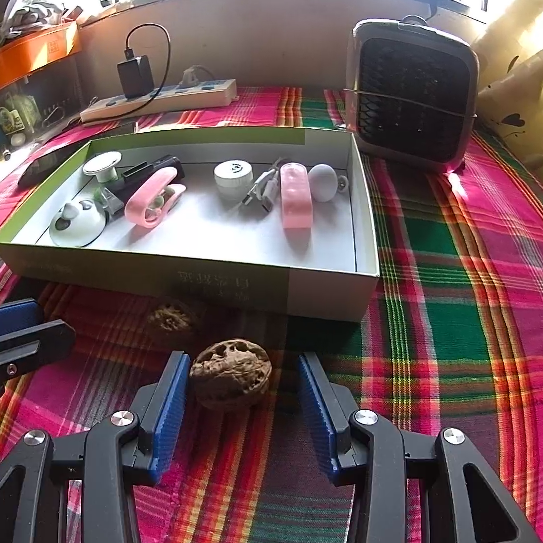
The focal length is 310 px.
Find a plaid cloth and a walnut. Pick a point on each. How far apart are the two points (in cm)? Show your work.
Plaid cloth: at (491, 329), depth ~ 12.7 cm
Walnut: at (230, 374), depth ~ 10.5 cm
Gap in the image plane ~ 14.4 cm
Depth gap = 12.7 - 10.5 = 2.2 cm
Total distance = sqrt(gap in the image plane**2 + depth gap**2) = sqrt(14.4**2 + 2.2**2) = 14.6 cm
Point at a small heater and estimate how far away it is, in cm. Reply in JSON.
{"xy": [411, 77], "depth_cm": 17.1}
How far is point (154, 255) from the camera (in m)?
0.13
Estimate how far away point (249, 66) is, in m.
0.44
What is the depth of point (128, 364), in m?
0.14
